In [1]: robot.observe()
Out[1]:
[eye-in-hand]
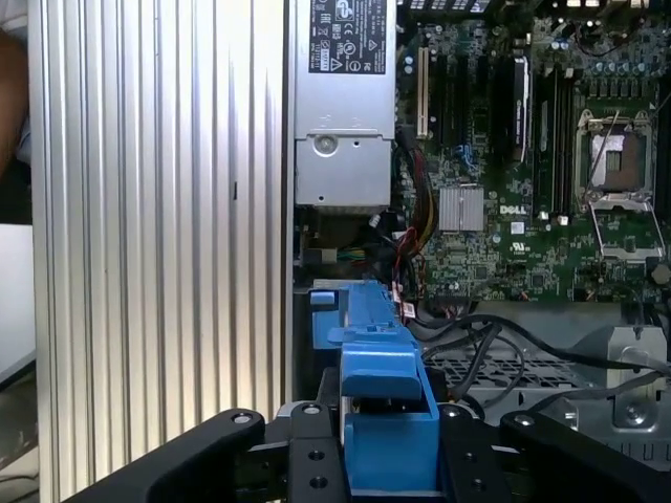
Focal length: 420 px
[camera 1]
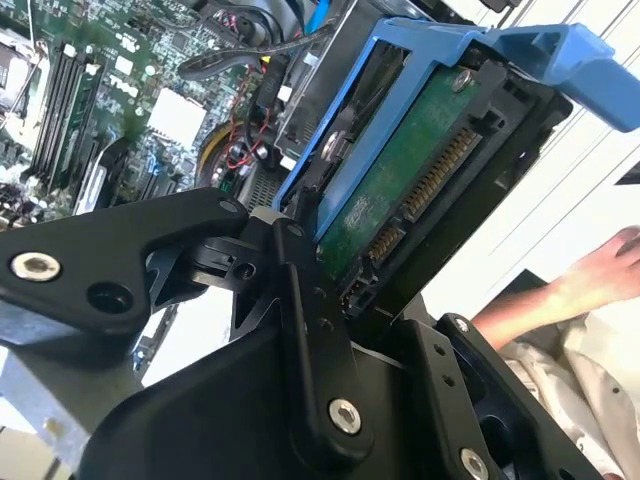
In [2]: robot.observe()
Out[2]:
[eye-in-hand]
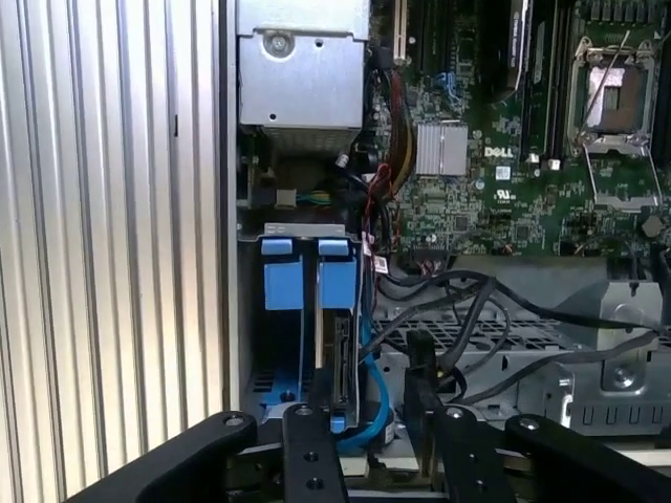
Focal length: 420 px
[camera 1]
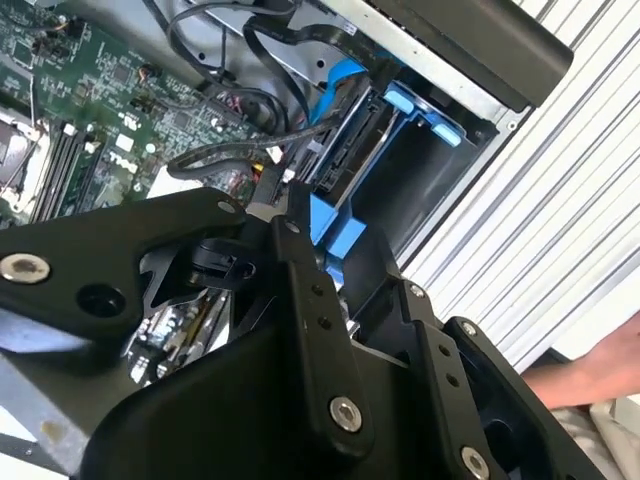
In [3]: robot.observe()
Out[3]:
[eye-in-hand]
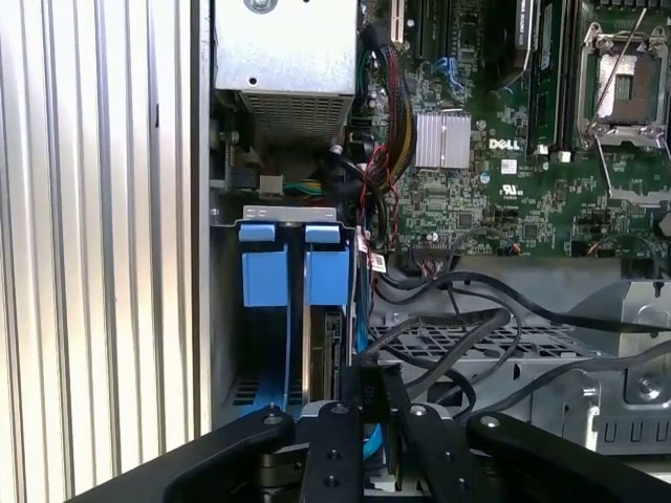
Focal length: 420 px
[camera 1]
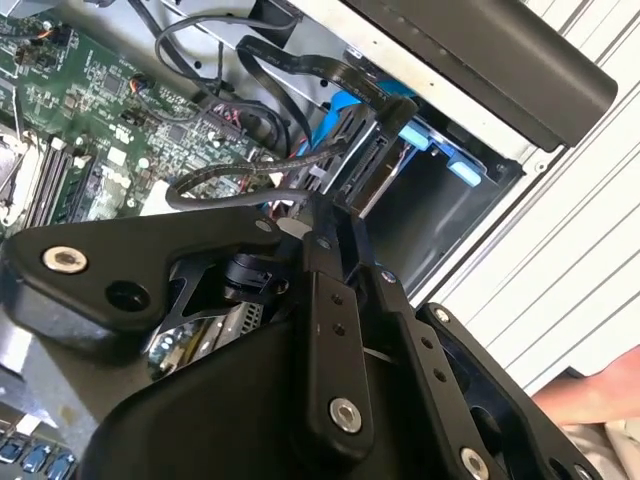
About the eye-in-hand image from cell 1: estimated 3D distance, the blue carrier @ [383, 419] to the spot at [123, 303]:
0.41 m
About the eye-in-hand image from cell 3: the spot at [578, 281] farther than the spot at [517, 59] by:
0.10 m
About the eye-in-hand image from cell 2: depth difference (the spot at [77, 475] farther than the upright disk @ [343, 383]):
0.14 m
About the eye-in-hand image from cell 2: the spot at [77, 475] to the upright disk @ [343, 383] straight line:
0.31 m
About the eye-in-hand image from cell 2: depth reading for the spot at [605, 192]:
0.38 m
